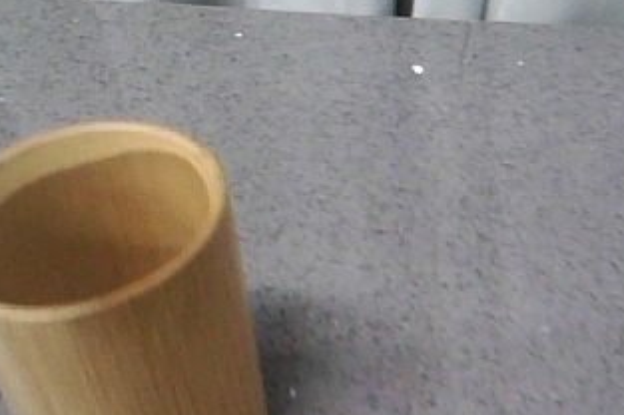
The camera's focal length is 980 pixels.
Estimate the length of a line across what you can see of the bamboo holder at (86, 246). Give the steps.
Actual size: about 7.4 cm
Edge pixels: (3, 392), (239, 268)
Size in pixels = sqrt((239 - 3)^2 + (392 - 268)^2) = 267 px
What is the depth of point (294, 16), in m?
0.58
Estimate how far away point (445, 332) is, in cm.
41.1
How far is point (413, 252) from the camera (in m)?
0.44
